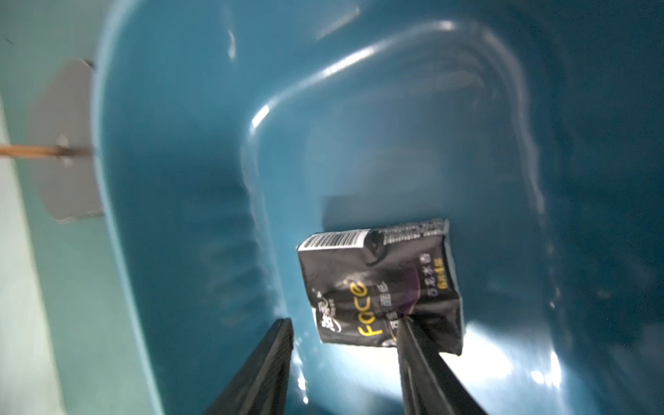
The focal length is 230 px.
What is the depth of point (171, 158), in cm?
10.4
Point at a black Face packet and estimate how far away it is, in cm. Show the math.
Location: (381, 274)
Edge pixels: (310, 303), (457, 285)
Apparent span = √((457 − 310)² + (303 − 285)²) = 148 px
Actual span ≈ 5.8 cm
Distance = focal length × actual span ÷ apparent span = 230 × 5.8 ÷ 148 = 9.0 cm
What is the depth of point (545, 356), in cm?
8.7
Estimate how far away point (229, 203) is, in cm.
12.9
